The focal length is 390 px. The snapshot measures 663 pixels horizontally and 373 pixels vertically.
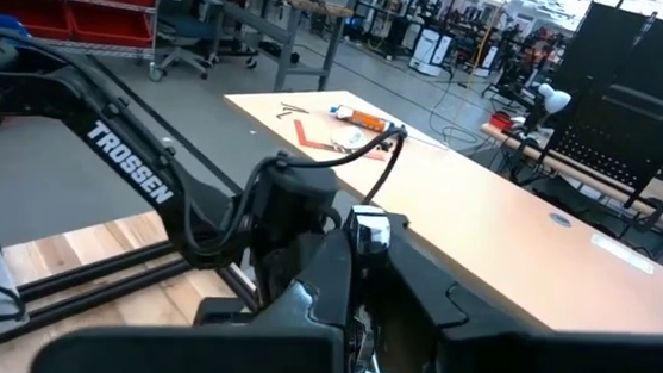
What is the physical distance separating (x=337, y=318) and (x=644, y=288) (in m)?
1.342

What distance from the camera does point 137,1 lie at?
2.876 m

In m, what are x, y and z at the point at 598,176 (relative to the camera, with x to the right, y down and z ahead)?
(1.285, -0.046, 1.838)

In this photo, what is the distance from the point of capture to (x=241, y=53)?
159.97 inches

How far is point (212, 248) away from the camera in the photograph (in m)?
0.378

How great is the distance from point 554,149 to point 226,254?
2.039 m

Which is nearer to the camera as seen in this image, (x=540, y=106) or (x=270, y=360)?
(x=270, y=360)

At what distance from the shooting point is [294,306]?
0.063 meters

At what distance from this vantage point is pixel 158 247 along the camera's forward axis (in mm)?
691

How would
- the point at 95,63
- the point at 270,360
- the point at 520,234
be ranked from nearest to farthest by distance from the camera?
the point at 270,360, the point at 520,234, the point at 95,63

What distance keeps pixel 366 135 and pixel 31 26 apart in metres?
2.623

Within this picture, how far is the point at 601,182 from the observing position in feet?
5.984

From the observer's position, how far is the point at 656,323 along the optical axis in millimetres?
927

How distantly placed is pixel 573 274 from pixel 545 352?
1.182 metres

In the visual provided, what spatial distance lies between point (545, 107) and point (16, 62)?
230.4cm

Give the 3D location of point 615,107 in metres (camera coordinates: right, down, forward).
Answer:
(1.322, -0.365, 1.765)

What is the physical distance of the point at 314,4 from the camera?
305.2 cm

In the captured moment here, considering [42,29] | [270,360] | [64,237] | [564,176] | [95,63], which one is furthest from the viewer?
[95,63]

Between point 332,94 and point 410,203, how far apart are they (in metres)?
0.845

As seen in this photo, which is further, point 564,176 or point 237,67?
point 237,67

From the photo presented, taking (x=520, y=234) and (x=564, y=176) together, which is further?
(x=564, y=176)

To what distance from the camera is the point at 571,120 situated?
189.6 cm

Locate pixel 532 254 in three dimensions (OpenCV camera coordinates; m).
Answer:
(0.549, 0.185, 1.046)
